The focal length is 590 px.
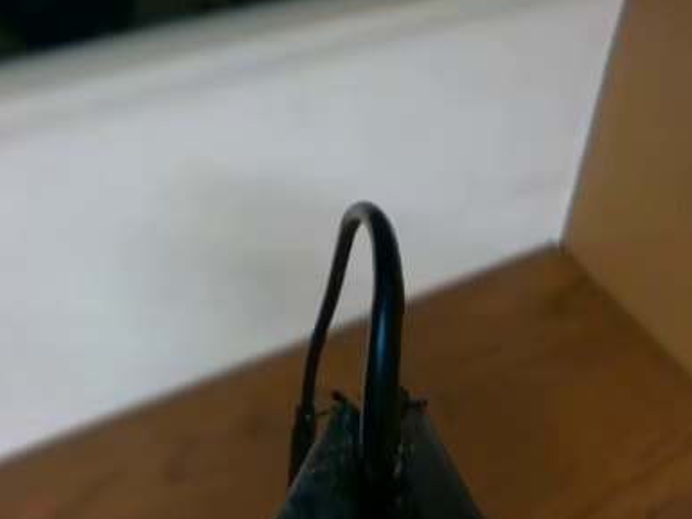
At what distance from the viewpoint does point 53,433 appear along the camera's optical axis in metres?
0.62

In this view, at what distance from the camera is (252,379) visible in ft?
2.23

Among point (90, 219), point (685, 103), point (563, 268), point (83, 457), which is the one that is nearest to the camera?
point (90, 219)

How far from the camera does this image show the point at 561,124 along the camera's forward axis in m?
0.65

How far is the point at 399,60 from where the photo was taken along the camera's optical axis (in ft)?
1.65

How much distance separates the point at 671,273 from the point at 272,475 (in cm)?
47.4

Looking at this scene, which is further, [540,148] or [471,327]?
[471,327]

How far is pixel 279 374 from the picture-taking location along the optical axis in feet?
2.23

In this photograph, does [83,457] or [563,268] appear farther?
[563,268]

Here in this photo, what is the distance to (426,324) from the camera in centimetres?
71.8

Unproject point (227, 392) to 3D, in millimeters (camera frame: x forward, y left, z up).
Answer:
(669, 134, -150)

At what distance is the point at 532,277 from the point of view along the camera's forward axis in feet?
2.48

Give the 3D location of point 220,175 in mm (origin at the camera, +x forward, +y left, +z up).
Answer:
(502, 107, 72)

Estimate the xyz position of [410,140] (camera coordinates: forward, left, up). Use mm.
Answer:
(568, -64, 116)

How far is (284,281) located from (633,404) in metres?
0.40

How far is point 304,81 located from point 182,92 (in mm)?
99

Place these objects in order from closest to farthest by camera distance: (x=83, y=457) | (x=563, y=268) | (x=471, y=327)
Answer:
1. (x=83, y=457)
2. (x=471, y=327)
3. (x=563, y=268)

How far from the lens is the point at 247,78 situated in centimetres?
45.8

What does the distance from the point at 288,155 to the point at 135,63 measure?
146 mm

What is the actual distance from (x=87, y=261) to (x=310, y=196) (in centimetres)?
20.3

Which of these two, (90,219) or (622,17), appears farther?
(622,17)

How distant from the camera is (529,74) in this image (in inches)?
22.69

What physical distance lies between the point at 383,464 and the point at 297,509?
0.01m
